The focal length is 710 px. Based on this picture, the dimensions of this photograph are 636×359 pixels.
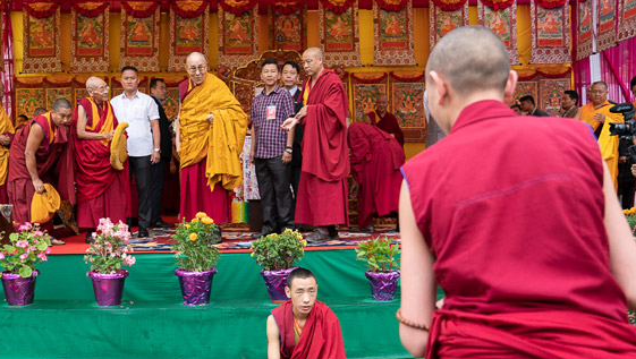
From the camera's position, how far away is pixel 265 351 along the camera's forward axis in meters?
4.32

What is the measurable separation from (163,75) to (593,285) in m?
9.07

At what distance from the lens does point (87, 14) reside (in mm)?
9531

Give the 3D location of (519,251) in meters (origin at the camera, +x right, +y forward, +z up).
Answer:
(0.33, 1.16, -0.12)

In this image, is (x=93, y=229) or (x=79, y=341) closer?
(x=79, y=341)

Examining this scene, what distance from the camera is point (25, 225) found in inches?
186

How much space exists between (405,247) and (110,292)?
11.7 ft

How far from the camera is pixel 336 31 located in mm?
9476

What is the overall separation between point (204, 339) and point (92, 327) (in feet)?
2.29

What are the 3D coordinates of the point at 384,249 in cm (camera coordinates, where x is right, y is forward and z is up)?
(43, 452, -45)

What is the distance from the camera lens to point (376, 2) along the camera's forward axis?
9.45 m

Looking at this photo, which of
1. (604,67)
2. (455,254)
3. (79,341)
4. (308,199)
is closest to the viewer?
(455,254)

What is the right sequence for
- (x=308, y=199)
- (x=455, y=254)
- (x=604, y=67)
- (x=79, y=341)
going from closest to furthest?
(x=455, y=254) < (x=79, y=341) < (x=308, y=199) < (x=604, y=67)

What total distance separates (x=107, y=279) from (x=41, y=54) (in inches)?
236

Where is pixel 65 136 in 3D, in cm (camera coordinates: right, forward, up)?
(-211, 602, 36)

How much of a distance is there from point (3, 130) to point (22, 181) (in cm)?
72

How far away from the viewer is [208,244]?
4626 mm

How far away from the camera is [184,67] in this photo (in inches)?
370

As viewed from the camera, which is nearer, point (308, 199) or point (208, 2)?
point (308, 199)

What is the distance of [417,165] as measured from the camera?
1250 mm

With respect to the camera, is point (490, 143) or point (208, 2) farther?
point (208, 2)

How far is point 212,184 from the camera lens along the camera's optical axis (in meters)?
6.09

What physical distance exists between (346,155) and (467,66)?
456 centimetres
